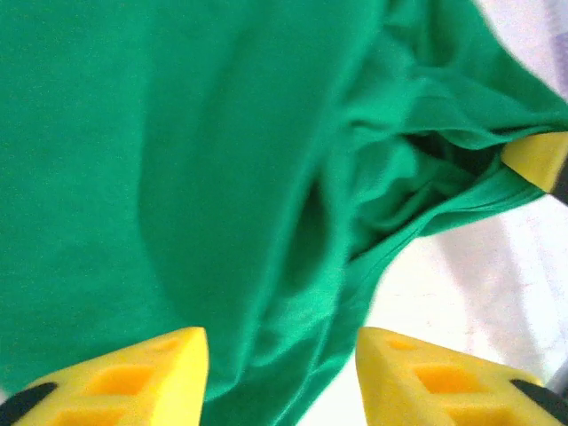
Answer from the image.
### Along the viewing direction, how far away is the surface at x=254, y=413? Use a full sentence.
The distance from the camera to the surface at x=254, y=413 is 16 cm.

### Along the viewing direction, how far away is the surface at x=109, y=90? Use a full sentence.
The distance from the camera to the surface at x=109, y=90 is 15 cm.

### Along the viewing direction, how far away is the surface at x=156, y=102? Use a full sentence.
The distance from the camera to the surface at x=156, y=102 is 16 cm.

